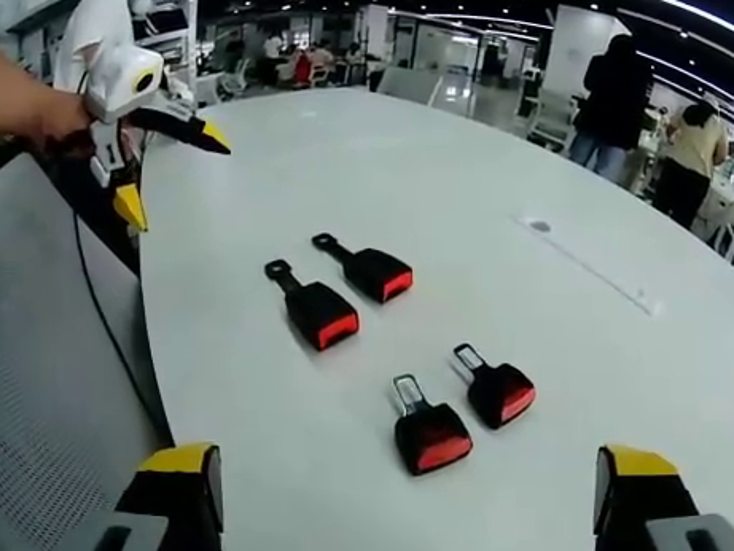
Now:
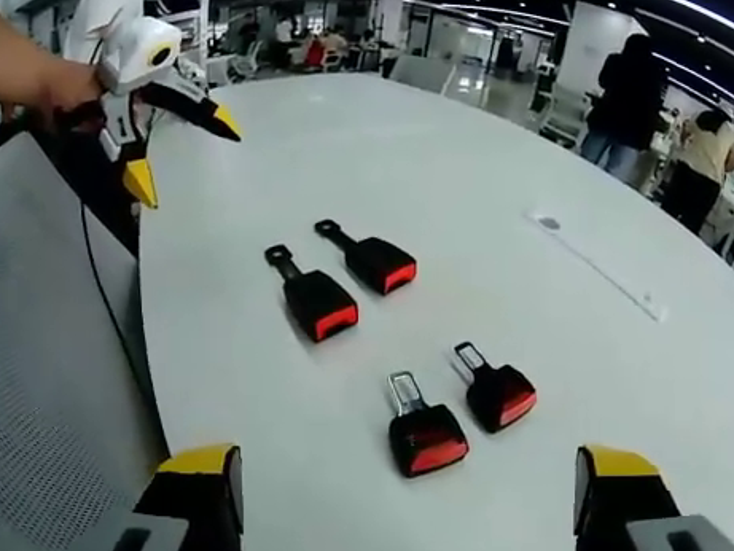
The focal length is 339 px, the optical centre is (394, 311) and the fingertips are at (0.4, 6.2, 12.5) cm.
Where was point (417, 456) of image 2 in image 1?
[423, 454]
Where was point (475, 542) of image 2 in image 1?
[483, 536]
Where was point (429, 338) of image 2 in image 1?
[428, 342]
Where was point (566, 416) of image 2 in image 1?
[566, 411]
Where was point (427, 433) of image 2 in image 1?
[431, 432]
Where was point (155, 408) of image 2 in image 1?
[163, 423]
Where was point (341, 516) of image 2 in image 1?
[350, 517]
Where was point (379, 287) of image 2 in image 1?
[378, 295]
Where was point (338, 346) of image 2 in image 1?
[340, 353]
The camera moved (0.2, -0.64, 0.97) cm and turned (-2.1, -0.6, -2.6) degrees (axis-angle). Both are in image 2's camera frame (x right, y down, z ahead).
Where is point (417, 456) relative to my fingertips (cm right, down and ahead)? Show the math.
Match in image 1: (423, 454)
Lens distortion: small
Corrected for the turn = (423, 454) rotated by (2.1, 0.6, 2.6) degrees = (420, 441)
Disparity in y = 441 - 456 = -15 px
Pixels from centre = 441 - 311 = 130 px
Depth = (focal length × move down - pixels from centre × move ahead) / disparity = (339 × (-0.64) - 130 × 0.97) / (-15) = (-216.96 - 126.1) / (-15) = -343.06 / (-15) = 22.9 cm
Right of the camera ≈ 1.7 cm
Down from the camera ≈ 10.5 cm
Offset = (right, down, depth) - fingertips = (1.7, 10.5, 22.9) - (0.4, 6.2, 12.5) = (1.3, 4.3, 10.4) cm
Would closing now pinch that exact spot? no
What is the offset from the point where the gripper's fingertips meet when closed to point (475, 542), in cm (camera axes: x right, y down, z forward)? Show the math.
Match in image 1: (483, 536)
Lens distortion: too large to triangulate
Estimated depth ≈ 20.7 cm
Right of the camera ≈ 6.1 cm
Down from the camera ≈ 17.5 cm
Offset = (right, down, depth) - fingertips = (6.1, 17.5, 20.7) - (0.4, 6.2, 12.5) = (5.7, 11.3, 8.2) cm
Would closing now pinch that exact spot? no
